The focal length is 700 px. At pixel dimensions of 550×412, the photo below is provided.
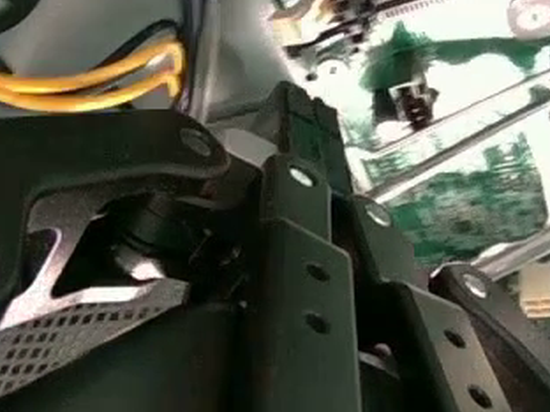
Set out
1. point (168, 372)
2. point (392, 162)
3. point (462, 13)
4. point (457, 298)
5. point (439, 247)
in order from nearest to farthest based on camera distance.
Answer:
1. point (168, 372)
2. point (457, 298)
3. point (462, 13)
4. point (392, 162)
5. point (439, 247)

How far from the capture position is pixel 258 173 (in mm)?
125

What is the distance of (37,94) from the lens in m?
0.115

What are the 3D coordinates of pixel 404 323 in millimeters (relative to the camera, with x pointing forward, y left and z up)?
(100, -18, -17)

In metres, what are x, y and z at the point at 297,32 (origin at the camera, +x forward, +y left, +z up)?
(0.134, -0.004, 0.033)

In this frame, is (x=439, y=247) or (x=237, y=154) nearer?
(x=237, y=154)

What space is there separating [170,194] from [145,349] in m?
0.037

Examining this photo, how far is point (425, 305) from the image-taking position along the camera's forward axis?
102mm

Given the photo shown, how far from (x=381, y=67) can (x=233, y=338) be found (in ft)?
0.309

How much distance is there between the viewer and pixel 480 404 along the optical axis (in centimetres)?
8.9

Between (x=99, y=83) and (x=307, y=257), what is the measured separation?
5.1 cm

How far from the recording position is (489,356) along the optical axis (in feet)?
0.377

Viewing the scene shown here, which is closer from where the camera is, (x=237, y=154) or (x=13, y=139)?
(x=13, y=139)

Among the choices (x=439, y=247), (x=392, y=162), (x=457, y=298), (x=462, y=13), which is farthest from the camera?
(x=439, y=247)

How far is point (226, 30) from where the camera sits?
17.1 centimetres

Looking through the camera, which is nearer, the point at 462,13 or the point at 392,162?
the point at 462,13

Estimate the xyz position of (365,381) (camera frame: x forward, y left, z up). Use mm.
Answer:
(93, -12, -23)

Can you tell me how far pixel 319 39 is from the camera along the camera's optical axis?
14.4 cm

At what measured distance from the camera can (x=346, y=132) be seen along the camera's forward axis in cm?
18.1

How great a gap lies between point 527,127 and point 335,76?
46 mm

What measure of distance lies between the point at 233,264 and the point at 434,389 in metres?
0.040

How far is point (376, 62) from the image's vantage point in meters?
0.160
